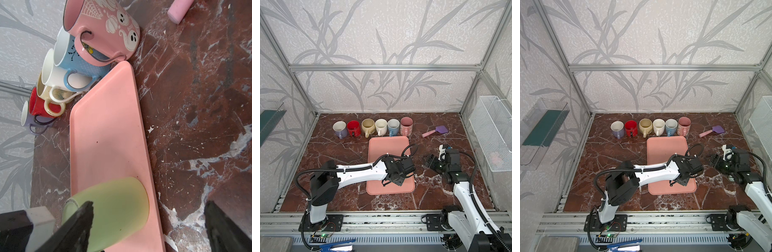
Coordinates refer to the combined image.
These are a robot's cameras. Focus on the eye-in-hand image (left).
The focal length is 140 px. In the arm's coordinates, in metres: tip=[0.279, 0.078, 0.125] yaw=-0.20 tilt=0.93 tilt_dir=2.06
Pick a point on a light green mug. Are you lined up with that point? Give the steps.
Light green mug: pixel (112, 207)
Going straight down, the gripper lands at: (204, 183)
Error right in the image ≈ -0.092 m
Error up in the image ≈ -0.027 m
Image right, in the arm's axes = (cos(yaw), sin(yaw)) = (cos(-0.20), sin(-0.20)) = (0.980, -0.199)
Image up, in the arm's axes = (-sin(yaw), cos(yaw)) = (0.199, 0.980)
Move = error right · image right + error up · image up = -0.092 · (0.980, -0.199) + (-0.027) · (0.199, 0.980) = (-0.096, -0.008) m
Goal = tip + move = (0.279, 0.078) + (-0.096, -0.008) = (0.183, 0.070) m
Distance to move = √((-0.096)² + (-0.008)²) = 0.096 m
Lined up (within 0.02 m)? 0.096 ≥ 0.02, so no
